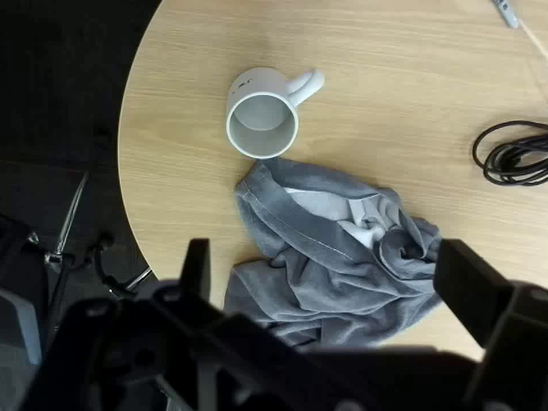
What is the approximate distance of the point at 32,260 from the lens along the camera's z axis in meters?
1.124

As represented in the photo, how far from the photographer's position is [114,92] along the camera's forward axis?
137.0 centimetres

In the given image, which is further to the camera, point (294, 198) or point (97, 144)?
point (97, 144)

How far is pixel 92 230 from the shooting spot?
166.6 centimetres

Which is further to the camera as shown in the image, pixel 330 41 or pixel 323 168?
pixel 323 168

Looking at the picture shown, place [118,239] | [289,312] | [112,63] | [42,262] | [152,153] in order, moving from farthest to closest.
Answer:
[118,239]
[112,63]
[42,262]
[289,312]
[152,153]

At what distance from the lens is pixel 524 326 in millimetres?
100

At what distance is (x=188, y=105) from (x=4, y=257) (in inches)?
29.08

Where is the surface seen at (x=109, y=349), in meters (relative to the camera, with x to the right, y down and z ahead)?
(-0.039, 0.034, 0.096)

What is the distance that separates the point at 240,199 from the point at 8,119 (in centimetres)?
117.9

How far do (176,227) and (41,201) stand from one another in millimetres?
1136

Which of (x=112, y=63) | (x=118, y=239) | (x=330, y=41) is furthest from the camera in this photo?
(x=118, y=239)

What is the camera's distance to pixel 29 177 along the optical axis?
1.525m

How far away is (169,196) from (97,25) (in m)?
0.868

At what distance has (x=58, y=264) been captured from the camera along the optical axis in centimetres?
124.2

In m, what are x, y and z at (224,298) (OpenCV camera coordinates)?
(-0.097, 0.182, 0.815)

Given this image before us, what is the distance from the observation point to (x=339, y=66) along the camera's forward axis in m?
0.583

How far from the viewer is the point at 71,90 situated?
1361mm

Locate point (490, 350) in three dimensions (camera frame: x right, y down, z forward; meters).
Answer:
(0.045, 0.030, 0.091)

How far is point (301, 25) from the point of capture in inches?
21.84

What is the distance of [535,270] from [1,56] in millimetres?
1556

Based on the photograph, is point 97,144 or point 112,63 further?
point 97,144

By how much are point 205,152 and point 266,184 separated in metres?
0.108
